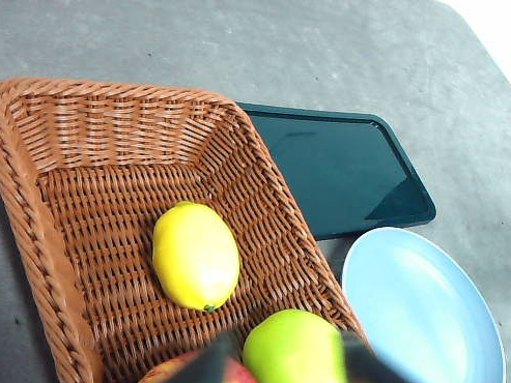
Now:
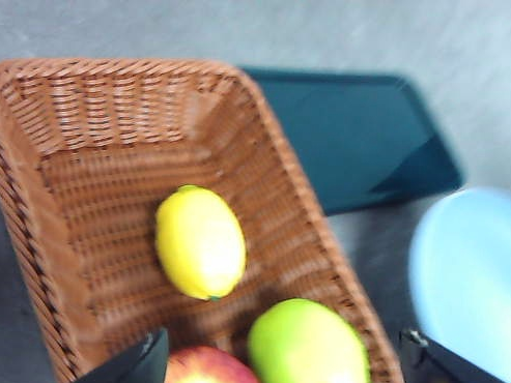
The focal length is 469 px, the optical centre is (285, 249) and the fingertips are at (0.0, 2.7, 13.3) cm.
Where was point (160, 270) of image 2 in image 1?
[155, 284]
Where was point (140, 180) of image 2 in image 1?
[135, 199]
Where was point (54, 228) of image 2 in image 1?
[54, 238]
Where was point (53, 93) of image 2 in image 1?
[56, 112]
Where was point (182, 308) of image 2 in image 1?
[176, 322]
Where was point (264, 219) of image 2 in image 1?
[255, 238]
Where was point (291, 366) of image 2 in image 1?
[289, 371]
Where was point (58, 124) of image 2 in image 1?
[58, 142]
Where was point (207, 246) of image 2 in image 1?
[206, 255]
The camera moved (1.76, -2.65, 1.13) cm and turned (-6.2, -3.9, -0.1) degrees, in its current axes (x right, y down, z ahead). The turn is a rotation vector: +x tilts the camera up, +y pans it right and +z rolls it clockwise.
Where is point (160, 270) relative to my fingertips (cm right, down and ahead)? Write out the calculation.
Same point in image 1: (155, 284)
Lens distortion: small
Without the rotation = (155, 284) rotated by (6.2, 3.9, 0.1) degrees = (189, 233)
Disparity in y = 233 - 270 = -37 px
Pixels from centre = 233 - 249 = -16 px
Depth = (focal length * move down - pixels from centre * move ahead) / disparity = (469 * (-2.65) - (-16) * 1.13) / (-37) = (-1242.85 - (-18.08)) / (-37) = -1224.77 / (-37) = 33.1 cm
Right of the camera = (x - centre x) * depth / focal length = (160 - 285) * 33.1 / 469 = -8.8 cm
Down from the camera = (y - centre y) * depth / focal length = (270 - 249) * 33.1 / 469 = 1.5 cm
From the fingertips = (right, down, depth) - fingertips = (-8.8, 1.5, 33.1) - (0.0, 2.7, 13.3) = (-8.8, -1.2, 19.8) cm
Would closing now pinch that exact spot? no
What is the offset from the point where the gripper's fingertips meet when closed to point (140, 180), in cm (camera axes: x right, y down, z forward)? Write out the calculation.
Same point in image 1: (135, 199)
Lens distortion: small
Without the rotation = (135, 199) rotated by (6.2, 3.9, 0.1) degrees = (167, 148)
Disparity in y = 148 - 180 = -32 px
Pixels from centre = 148 - 249 = -101 px
Depth = (focal length * move down - pixels from centre * move ahead) / disparity = (469 * (-2.65) - (-101) * 1.13) / (-32) = (-1242.85 - (-114.13)) / (-32) = -1128.72 / (-32) = 35.3 cm
Right of the camera = (x - centre x) * depth / focal length = (140 - 285) * 35.3 / 469 = -10.9 cm
Down from the camera = (y - centre y) * depth / focal length = (180 - 249) * 35.3 / 469 = -5.2 cm
From the fingertips = (right, down, depth) - fingertips = (-10.9, -5.2, 35.3) - (0.0, 2.7, 13.3) = (-10.9, -7.9, 22.0) cm
Would closing now pinch that exact spot? no
